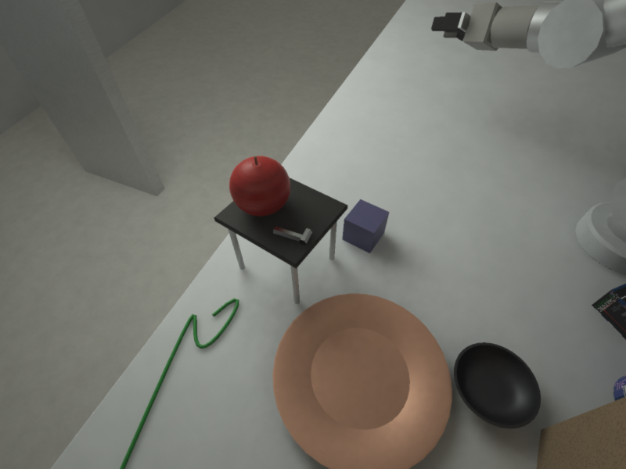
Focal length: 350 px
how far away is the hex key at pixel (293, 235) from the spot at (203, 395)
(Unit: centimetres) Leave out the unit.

20.3

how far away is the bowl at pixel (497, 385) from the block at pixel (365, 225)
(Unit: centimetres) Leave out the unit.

24.1

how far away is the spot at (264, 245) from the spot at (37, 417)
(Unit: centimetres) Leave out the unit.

138.8

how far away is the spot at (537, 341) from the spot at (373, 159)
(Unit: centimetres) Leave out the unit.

38.0

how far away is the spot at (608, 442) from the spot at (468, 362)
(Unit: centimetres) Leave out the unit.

14.3

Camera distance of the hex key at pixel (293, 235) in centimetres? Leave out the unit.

37.8

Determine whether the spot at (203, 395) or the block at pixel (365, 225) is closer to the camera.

spot at (203, 395)

